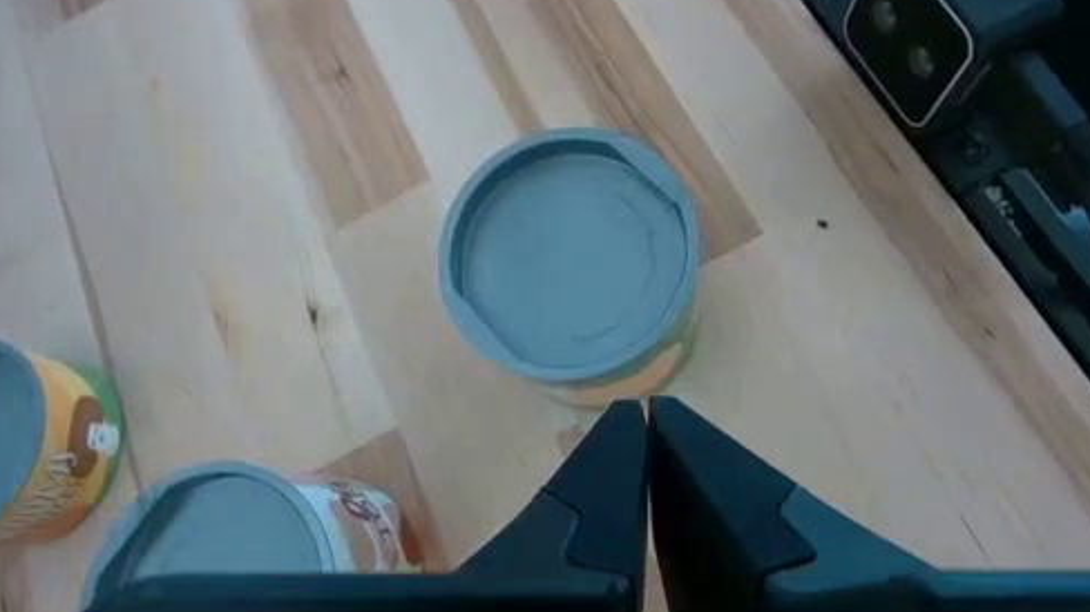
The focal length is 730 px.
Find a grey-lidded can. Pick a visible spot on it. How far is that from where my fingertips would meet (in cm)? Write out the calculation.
Where the fingertips would meet: pixel (641, 431), depth ≈ 11.0 cm
Grey-lidded can: pixel (570, 244), depth ≈ 18.3 cm
Ahead = object depth − fingertip depth = 18.3 − 11.0 = 7.3 cm
Right of the fingertips ≈ -1.1 cm
Down from the fingertips ≈ -3.4 cm
Straight-line distance = √(ahead² + right² + down²) = √(7.3² + (-1.1)² + (-3.4)²) = 8.1 cm
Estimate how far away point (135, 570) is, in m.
0.177
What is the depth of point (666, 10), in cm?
25.4
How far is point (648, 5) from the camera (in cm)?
25.6
